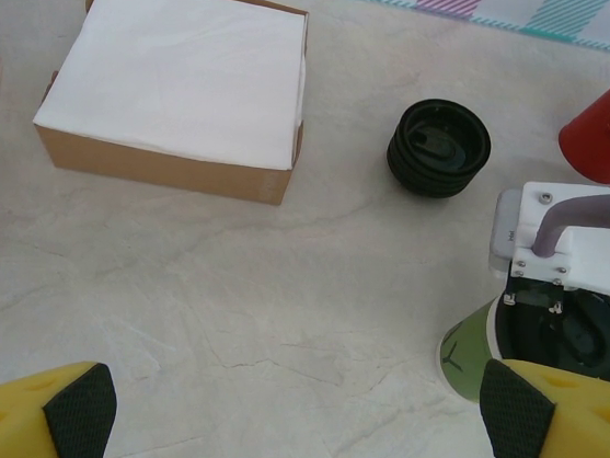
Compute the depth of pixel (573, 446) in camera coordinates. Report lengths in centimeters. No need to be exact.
About 7 centimeters

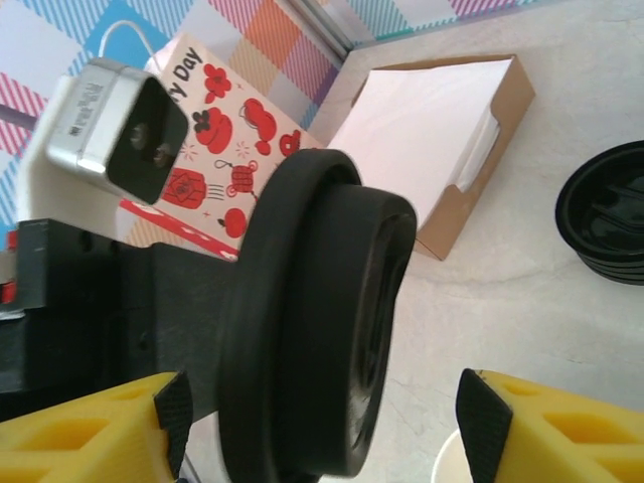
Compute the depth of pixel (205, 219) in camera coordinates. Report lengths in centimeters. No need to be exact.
About 48 centimeters

